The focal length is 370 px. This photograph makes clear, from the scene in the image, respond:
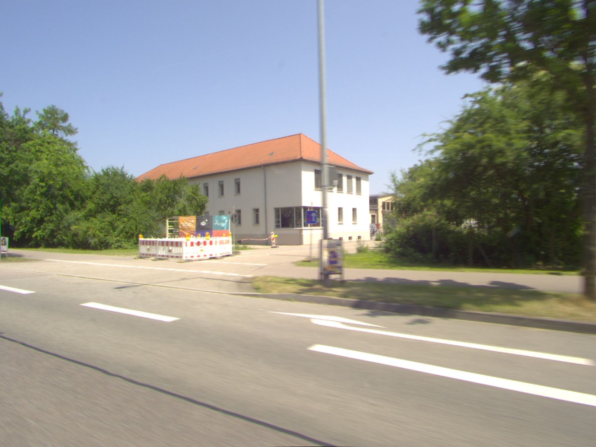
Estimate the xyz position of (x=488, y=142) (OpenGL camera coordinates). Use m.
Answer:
(6.56, 2.68, -12.35)

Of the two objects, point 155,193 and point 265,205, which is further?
point 265,205

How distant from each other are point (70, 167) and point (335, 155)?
28.1 meters

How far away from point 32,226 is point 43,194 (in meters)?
2.99

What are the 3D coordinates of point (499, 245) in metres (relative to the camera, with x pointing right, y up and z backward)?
(10.48, -1.09, -18.53)

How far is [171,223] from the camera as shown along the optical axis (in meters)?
32.4

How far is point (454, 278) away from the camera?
10.6m

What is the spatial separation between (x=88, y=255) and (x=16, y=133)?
8626mm

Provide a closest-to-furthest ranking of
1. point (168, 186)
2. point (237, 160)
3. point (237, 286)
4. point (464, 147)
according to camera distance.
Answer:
point (237, 286) < point (464, 147) < point (168, 186) < point (237, 160)

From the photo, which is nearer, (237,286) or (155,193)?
(237,286)

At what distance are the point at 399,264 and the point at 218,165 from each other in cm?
3738

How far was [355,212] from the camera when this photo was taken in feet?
146

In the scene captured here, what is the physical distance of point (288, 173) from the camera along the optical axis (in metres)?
37.9

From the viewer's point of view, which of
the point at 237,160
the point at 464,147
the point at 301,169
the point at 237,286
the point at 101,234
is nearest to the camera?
the point at 237,286

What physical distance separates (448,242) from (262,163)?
88.0ft

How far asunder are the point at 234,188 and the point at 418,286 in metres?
36.2

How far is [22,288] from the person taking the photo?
1052 cm

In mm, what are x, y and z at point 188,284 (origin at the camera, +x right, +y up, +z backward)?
(-3272, -1759, -11066)

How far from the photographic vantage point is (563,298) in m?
7.23

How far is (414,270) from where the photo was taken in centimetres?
1283

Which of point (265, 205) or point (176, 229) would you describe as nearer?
point (176, 229)

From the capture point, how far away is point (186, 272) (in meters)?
13.9

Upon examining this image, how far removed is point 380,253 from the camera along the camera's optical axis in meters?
22.1
